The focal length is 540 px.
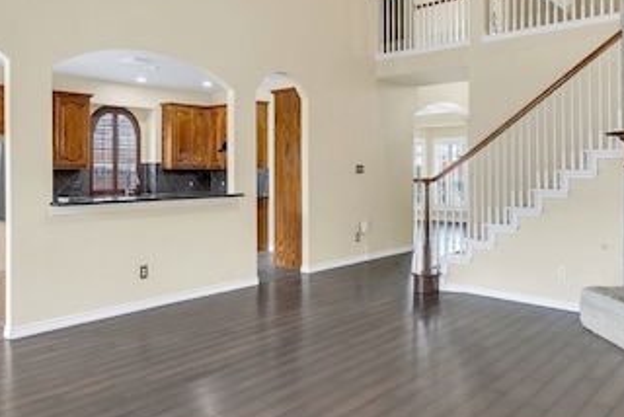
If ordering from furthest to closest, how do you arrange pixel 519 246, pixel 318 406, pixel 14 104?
pixel 519 246, pixel 14 104, pixel 318 406

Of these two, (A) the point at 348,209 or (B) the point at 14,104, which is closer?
(B) the point at 14,104

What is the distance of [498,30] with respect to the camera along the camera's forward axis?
672cm

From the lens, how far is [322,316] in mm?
4836

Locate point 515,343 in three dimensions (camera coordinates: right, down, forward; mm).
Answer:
(1532, 1001, 4032)

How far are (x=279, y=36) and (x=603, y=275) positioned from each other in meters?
4.17

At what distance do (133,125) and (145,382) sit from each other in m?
6.31

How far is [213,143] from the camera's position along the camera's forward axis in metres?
9.35

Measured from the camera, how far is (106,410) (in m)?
3.08

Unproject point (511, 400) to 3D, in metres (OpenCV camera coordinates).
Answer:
(1.14, 1.08, 3.09)

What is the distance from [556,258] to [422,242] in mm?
1306

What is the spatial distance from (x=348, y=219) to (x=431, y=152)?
7071 millimetres

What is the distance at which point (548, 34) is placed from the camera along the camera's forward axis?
5.79 meters

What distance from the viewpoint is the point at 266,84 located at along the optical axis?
7.34m

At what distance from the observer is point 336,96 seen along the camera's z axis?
6.89m

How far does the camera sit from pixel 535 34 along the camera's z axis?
232 inches

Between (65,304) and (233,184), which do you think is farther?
(233,184)

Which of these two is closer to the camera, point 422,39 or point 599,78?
point 599,78

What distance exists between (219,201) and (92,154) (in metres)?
3.69

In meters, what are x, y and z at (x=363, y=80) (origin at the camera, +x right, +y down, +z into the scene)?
(0.73, -1.79, 7.29)

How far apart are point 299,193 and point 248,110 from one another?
1541mm

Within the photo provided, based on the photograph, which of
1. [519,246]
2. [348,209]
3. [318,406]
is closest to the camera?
[318,406]

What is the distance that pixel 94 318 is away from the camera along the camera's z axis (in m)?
4.79
